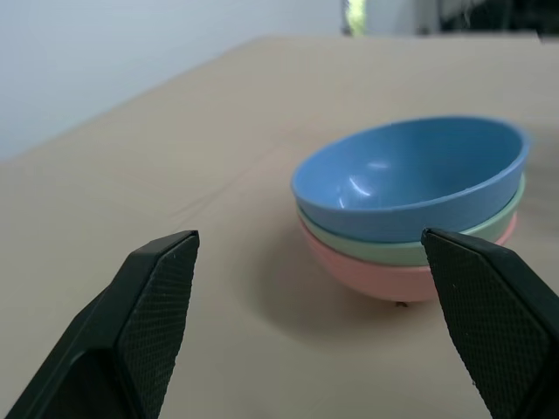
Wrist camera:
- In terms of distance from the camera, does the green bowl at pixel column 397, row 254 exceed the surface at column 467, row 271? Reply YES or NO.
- YES
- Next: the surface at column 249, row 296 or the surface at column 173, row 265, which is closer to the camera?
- It's the surface at column 173, row 265.
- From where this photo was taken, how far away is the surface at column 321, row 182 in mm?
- Somewhere near 248 millimetres.
